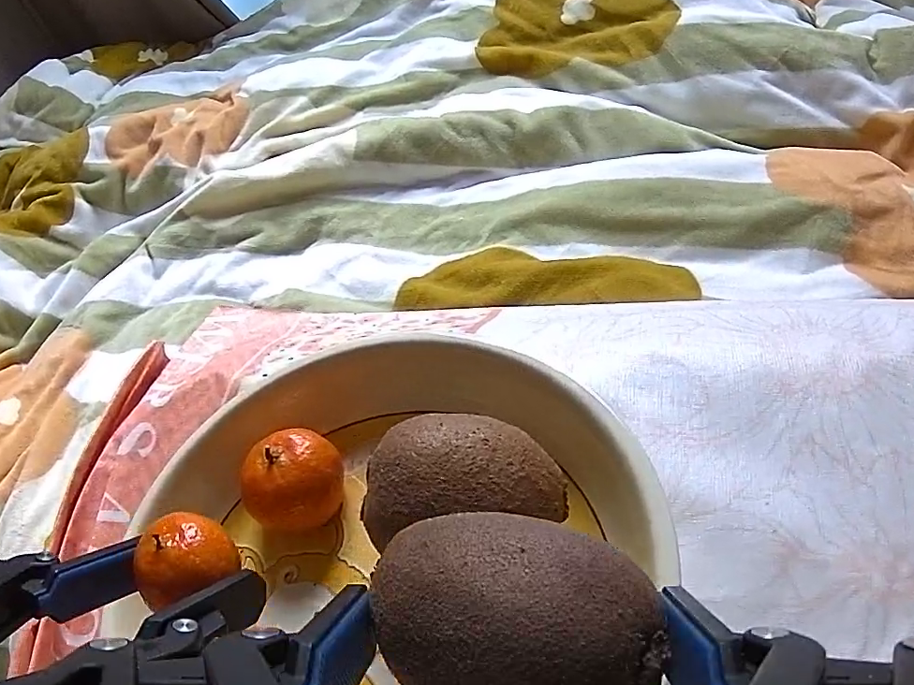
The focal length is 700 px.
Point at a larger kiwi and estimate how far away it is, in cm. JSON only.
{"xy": [523, 629], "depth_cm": 11.5}
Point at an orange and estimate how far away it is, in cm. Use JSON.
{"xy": [288, 473], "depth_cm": 23.4}
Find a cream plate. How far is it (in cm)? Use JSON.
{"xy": [350, 393], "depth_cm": 26.4}
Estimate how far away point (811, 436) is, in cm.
23.3
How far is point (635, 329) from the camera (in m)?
0.285
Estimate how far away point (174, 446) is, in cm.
30.3
